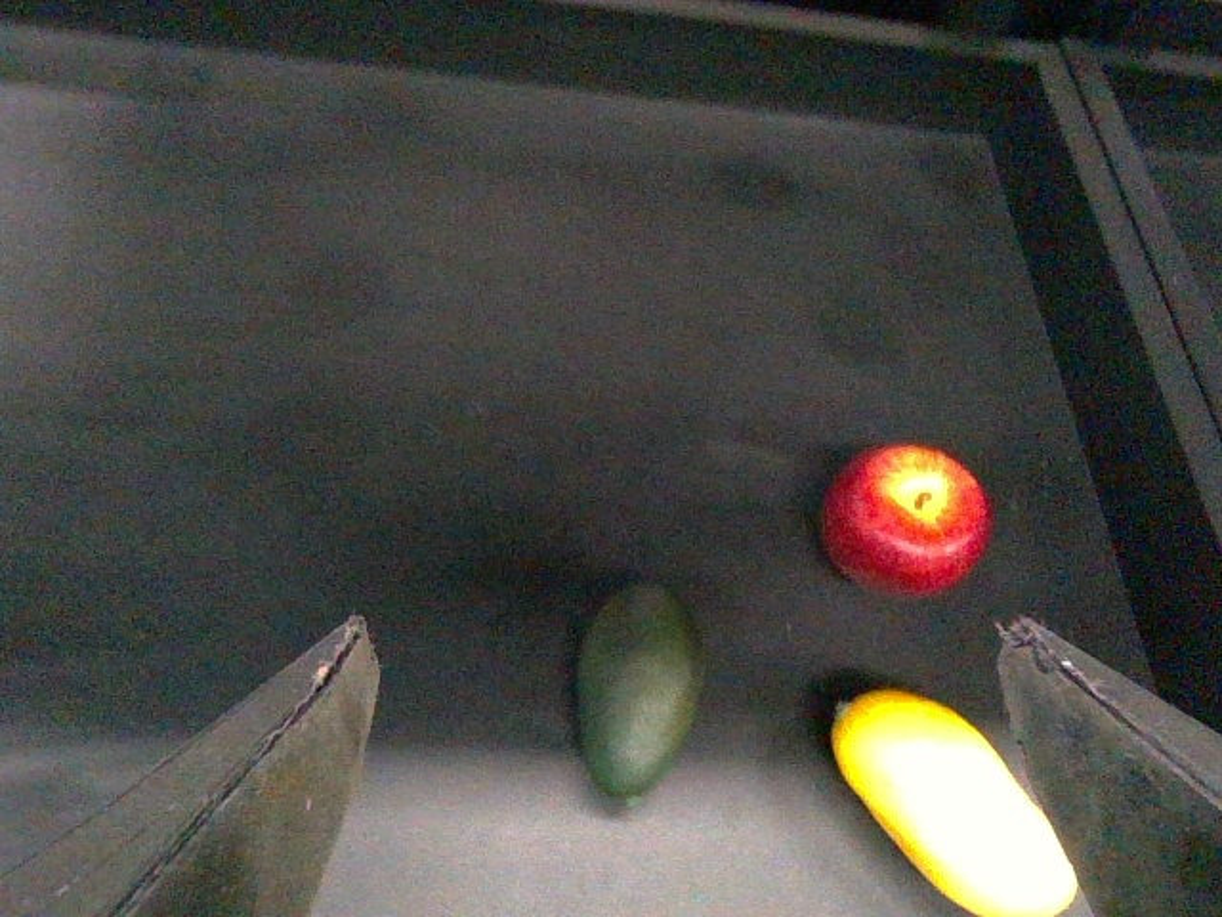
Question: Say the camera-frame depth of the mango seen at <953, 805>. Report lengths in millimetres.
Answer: The camera is 316 mm from the mango seen at <953, 805>.

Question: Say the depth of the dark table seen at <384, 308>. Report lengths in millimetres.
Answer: The camera is 466 mm from the dark table seen at <384, 308>.

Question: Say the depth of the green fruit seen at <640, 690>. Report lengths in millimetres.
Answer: The camera is 324 mm from the green fruit seen at <640, 690>.

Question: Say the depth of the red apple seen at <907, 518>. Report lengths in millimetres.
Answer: The camera is 361 mm from the red apple seen at <907, 518>.

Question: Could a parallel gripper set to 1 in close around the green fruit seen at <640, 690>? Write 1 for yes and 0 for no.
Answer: 0

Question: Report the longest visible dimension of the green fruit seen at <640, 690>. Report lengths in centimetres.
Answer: 9.6 cm, roughly.

